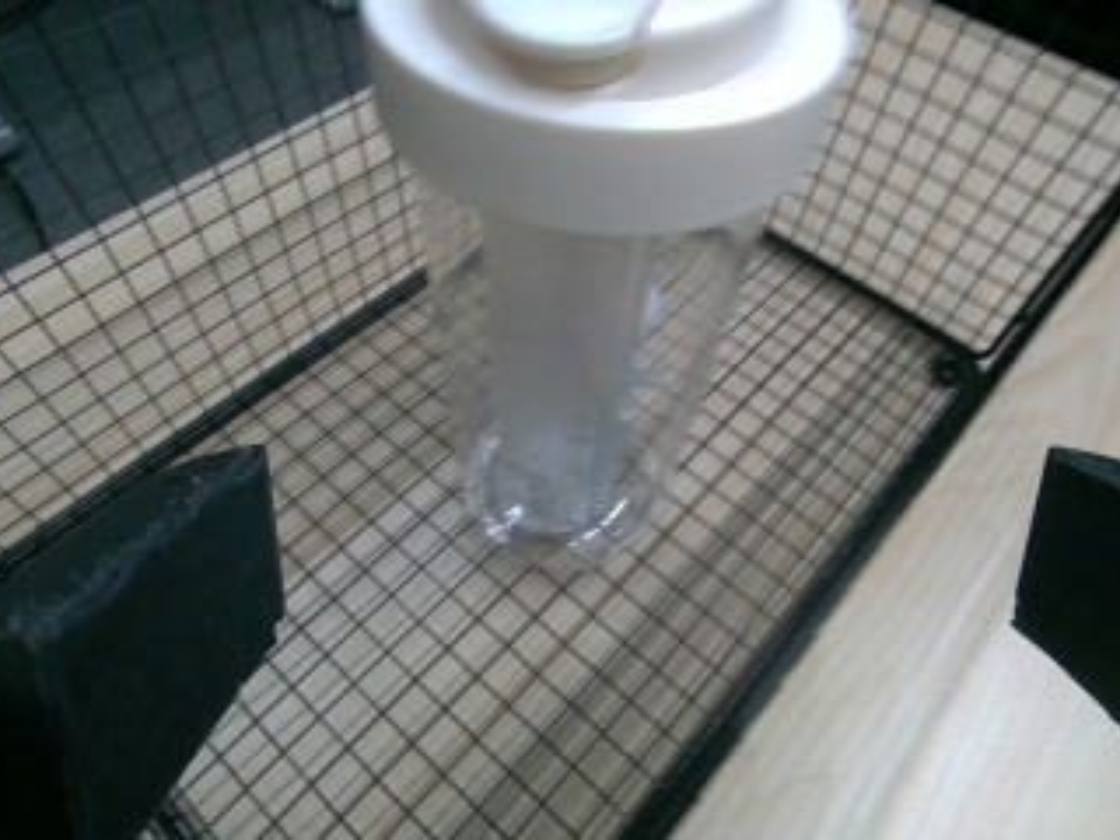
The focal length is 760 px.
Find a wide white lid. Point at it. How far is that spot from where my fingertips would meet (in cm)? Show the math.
Where the fingertips would meet: at (646, 470), depth ≈ 11.4 cm
Wide white lid: at (610, 117), depth ≈ 10.8 cm
Forward = object depth - fingertip depth = 10.8 - 11.4 = -0.6 cm
Right of the fingertips ≈ -0.5 cm
Down from the fingertips ≈ -5.1 cm
Straight-line distance = sqrt(forward^2 + right^2 + down^2) = sqrt((-0.6)^2 + (-0.5)^2 + (-5.1)^2) = 5.2 cm
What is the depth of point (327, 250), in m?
0.341
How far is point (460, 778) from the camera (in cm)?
22.3
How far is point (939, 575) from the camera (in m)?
0.270
